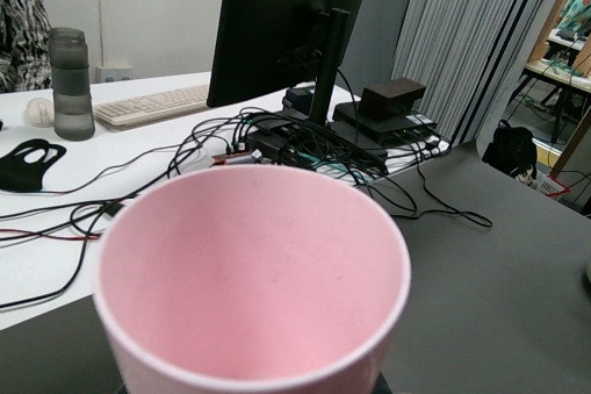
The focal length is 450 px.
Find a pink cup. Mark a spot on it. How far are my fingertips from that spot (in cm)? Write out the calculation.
Where the fingertips would meet: pixel (260, 387), depth ≈ 16.4 cm
Pink cup: pixel (253, 317), depth ≈ 15.4 cm
Ahead = object depth - fingertip depth = 15.4 - 16.4 = -1.0 cm
Right of the fingertips ≈ -0.2 cm
Down from the fingertips ≈ -2.8 cm
Distance = sqrt(ahead^2 + right^2 + down^2) = sqrt((-1.0)^2 + (-0.2)^2 + (-2.8)^2) = 3.0 cm
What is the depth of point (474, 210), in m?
1.008
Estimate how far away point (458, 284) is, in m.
0.789
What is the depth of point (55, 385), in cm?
50.7
